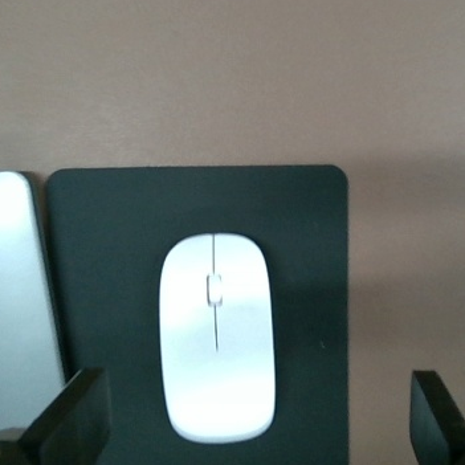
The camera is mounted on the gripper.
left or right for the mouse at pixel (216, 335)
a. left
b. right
a. left
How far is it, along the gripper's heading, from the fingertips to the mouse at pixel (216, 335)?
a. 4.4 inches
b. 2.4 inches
a. 4.4 inches
